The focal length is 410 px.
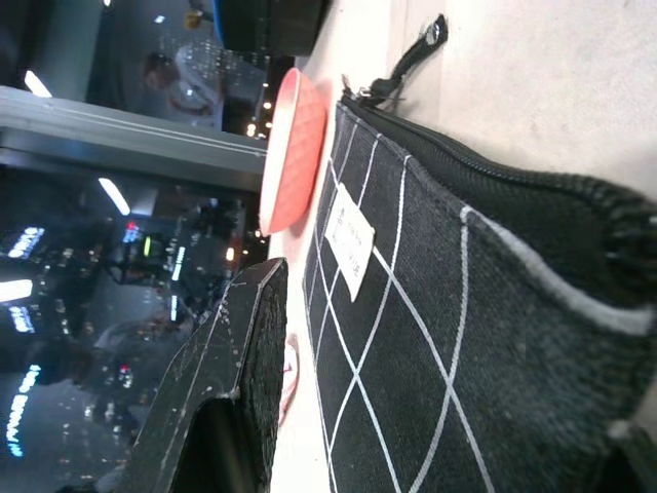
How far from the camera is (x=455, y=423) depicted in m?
0.09

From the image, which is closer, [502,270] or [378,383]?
[502,270]

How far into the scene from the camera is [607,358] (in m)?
0.06

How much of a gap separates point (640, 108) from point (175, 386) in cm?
9.5

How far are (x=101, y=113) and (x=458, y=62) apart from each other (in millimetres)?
819

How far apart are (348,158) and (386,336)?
3.99 inches

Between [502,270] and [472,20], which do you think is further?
[472,20]

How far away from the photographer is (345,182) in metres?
0.20

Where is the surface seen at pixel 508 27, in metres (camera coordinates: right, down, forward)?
(0.052, -0.064, 0.116)

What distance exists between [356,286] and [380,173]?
47 mm

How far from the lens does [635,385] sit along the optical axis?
60 millimetres

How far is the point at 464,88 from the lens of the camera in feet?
0.44

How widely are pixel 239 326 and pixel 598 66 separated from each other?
8.9 cm

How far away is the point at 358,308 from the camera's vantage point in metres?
0.16

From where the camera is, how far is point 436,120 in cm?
15.0

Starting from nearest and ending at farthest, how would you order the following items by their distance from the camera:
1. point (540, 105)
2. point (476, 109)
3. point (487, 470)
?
point (487, 470) < point (540, 105) < point (476, 109)

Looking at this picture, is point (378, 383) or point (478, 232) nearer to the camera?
point (478, 232)

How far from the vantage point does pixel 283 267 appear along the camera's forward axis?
0.11 metres

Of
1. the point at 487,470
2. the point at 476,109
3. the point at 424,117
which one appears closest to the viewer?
the point at 487,470

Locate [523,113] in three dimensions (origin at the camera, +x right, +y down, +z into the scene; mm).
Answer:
(50, -34, 103)

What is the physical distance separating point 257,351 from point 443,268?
1.95 inches

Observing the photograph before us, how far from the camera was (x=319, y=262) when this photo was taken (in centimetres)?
23.5

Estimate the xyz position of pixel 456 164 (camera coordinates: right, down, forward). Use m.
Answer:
(0.036, -0.024, 0.115)
